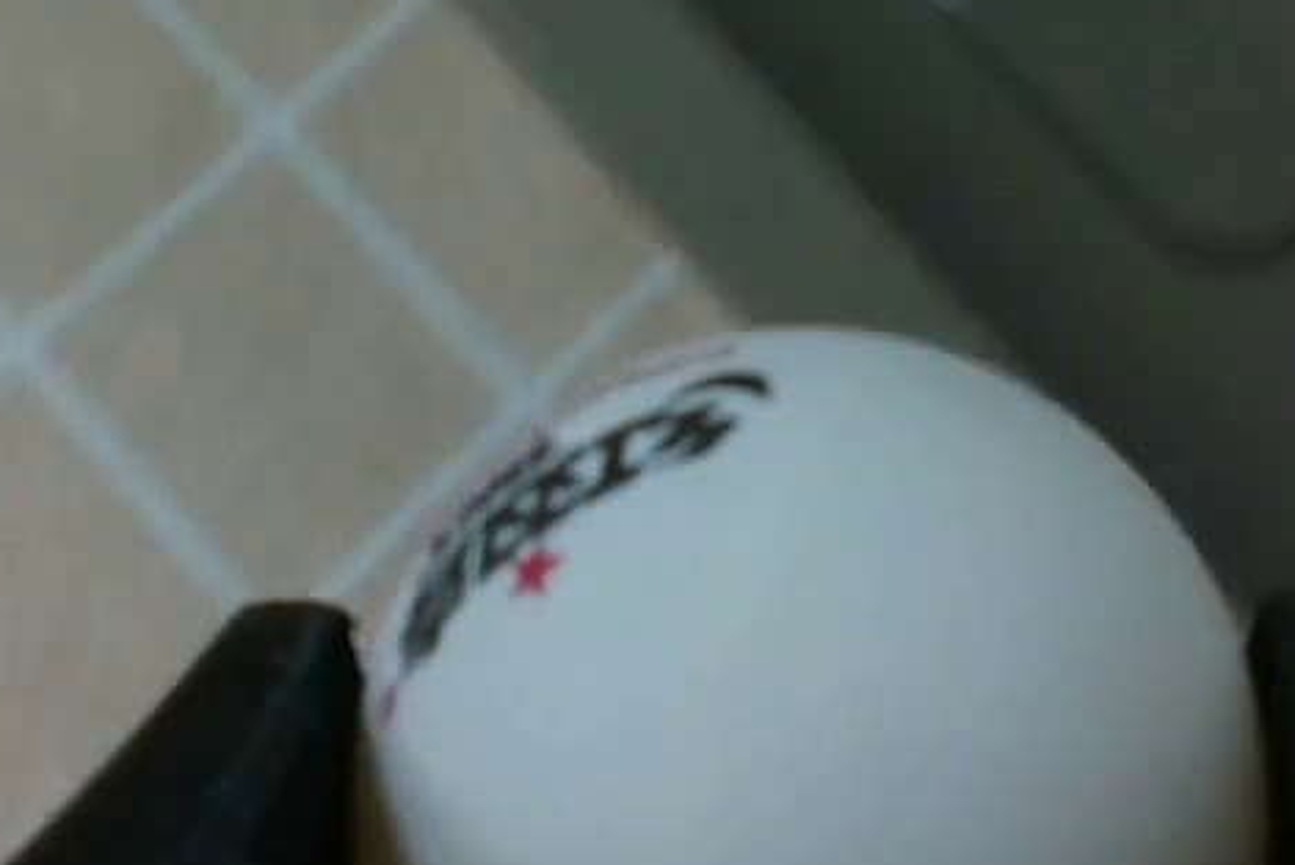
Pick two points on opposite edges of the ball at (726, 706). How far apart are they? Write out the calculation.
Physical size ≈ 3.7 cm
Opposite edges: (371, 706), (1252, 706)
Size in pixels = 1252 - 371 = 881 px
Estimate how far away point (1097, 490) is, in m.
0.106
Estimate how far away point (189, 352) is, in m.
0.302
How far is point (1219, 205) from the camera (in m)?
0.307
